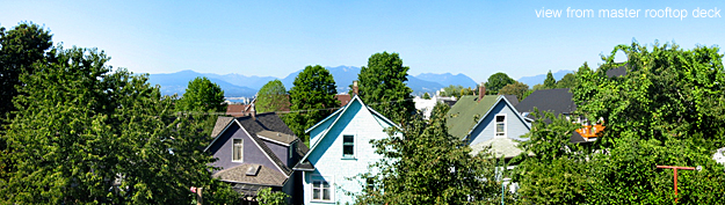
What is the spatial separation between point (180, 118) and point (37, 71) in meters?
5.65

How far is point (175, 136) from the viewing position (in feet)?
52.0

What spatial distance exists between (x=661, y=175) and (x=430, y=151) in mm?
9118

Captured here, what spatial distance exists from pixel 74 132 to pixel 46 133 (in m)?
0.77

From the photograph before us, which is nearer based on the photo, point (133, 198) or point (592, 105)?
point (133, 198)

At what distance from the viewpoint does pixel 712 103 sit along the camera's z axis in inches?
823

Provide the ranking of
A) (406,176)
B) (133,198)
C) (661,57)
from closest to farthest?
1. (406,176)
2. (133,198)
3. (661,57)

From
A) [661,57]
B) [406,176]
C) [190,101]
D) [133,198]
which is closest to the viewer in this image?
[406,176]

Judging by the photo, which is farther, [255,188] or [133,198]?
[255,188]

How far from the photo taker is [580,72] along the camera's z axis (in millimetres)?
23844

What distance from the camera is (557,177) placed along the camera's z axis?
591 inches

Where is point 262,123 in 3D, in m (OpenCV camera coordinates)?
(-6.63, 1.39, 29.53)

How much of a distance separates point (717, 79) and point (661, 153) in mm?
9985

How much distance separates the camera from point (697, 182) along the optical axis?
13922 mm

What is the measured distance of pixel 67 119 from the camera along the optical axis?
14.5m

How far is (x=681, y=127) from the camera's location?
21859mm

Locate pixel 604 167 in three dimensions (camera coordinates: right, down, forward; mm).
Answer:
(8114, 2174, 14875)

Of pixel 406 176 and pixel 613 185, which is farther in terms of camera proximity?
pixel 613 185

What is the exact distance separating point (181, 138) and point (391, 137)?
862cm

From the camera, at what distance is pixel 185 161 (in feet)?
52.6

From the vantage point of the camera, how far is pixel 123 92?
16.1 m

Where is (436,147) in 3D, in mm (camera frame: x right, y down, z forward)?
(1733, 1056, 10375)

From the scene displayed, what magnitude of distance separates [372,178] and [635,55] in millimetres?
18322
